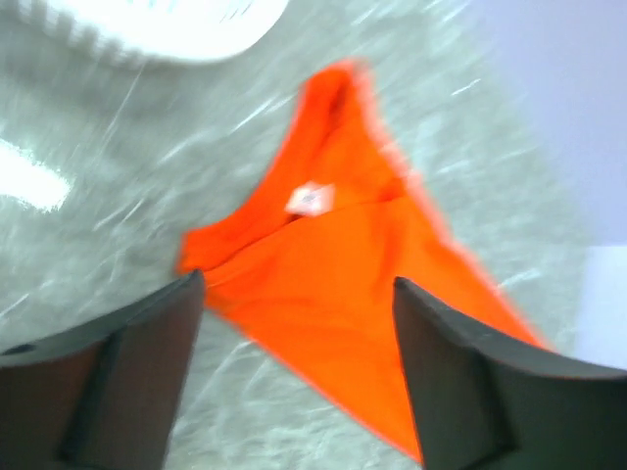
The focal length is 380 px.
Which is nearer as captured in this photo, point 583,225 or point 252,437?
point 252,437

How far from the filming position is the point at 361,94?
0.39 metres

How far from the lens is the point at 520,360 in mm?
71

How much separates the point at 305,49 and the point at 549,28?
353 mm

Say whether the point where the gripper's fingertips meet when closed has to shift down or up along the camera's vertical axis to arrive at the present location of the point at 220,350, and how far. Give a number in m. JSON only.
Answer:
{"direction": "down", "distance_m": 0.066}

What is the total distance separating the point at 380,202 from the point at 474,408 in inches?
12.50

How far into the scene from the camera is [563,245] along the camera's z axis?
0.76 m

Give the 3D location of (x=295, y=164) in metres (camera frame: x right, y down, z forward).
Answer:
(-0.014, -0.061, 0.321)

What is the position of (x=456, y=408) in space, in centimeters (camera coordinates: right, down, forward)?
(3.1, 3.7, 8.3)

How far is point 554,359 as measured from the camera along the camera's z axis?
73mm

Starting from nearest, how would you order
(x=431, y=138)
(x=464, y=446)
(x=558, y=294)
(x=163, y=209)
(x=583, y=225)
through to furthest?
(x=464, y=446), (x=163, y=209), (x=431, y=138), (x=558, y=294), (x=583, y=225)

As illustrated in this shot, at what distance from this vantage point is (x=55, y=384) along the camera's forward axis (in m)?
0.07

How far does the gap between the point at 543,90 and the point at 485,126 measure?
112 mm

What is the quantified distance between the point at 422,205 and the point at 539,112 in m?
0.32

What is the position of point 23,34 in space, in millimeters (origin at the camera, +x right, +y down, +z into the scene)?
(-159, -112, 209)

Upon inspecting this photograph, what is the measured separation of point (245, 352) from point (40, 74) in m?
0.22

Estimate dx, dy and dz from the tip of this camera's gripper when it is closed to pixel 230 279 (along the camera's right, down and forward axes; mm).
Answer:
(-53, 13, 128)

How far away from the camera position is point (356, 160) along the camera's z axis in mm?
359

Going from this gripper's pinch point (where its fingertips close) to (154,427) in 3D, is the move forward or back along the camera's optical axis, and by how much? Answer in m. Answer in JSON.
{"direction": "back", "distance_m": 0.044}

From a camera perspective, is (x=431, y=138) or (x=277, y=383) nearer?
(x=277, y=383)

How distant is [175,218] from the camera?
0.861 feet

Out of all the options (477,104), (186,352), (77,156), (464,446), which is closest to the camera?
(464,446)

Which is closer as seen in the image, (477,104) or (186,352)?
(186,352)

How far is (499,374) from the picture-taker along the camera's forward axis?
0.06 metres

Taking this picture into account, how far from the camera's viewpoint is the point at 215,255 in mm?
277

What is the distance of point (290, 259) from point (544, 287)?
588 millimetres

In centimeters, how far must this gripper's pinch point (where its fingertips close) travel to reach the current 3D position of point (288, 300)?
16.0
